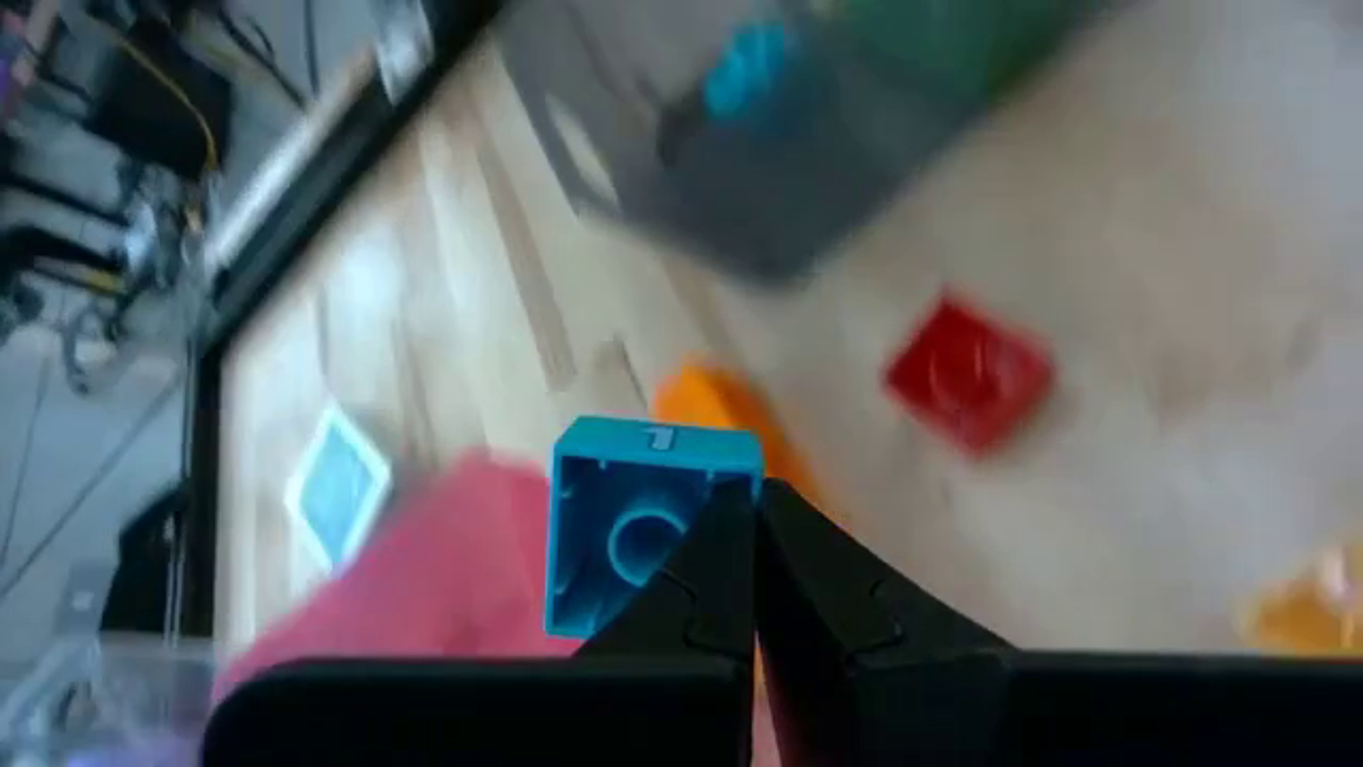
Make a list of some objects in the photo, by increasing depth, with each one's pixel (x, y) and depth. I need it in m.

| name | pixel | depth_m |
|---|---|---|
| yellow object | [1319, 612] | 0.125 |
| red plastic block | [972, 378] | 0.175 |
| orange plastic block | [697, 393] | 0.213 |
| cyan plastic object | [752, 67] | 0.255 |
| clear plastic container | [754, 137] | 0.271 |
| clear plastic container | [107, 699] | 0.290 |

